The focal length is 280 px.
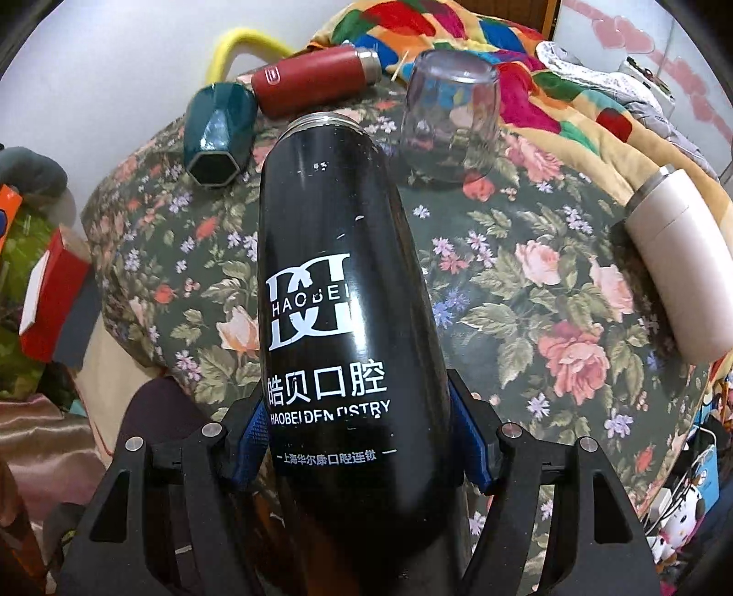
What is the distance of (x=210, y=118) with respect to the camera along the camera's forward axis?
172 millimetres

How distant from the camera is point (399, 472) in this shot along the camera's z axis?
61 mm

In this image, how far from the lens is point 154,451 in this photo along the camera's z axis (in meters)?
0.061

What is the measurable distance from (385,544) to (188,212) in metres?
0.268

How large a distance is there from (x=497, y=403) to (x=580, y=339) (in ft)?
0.236

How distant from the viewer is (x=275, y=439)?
75 millimetres

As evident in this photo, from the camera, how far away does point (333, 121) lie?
0.340ft

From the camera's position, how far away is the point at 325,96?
0.228m

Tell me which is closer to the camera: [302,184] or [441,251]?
[302,184]

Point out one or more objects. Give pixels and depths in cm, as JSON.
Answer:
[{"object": "floral-covered table", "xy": [526, 284], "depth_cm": 15.4}, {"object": "black cup", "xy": [339, 284], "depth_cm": 7.6}]

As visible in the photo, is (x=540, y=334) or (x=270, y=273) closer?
(x=270, y=273)

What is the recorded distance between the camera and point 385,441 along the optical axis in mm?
63

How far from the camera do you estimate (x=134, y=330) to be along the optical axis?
25.7 centimetres

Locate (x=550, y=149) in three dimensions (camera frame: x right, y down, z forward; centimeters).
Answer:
(27.9, -22.1, 29.2)

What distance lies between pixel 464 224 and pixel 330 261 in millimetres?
128

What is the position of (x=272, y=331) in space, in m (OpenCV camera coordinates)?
(-0.025, 0.008, 0.080)

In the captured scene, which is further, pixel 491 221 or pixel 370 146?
pixel 491 221

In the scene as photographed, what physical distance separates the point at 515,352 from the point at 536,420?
42 mm
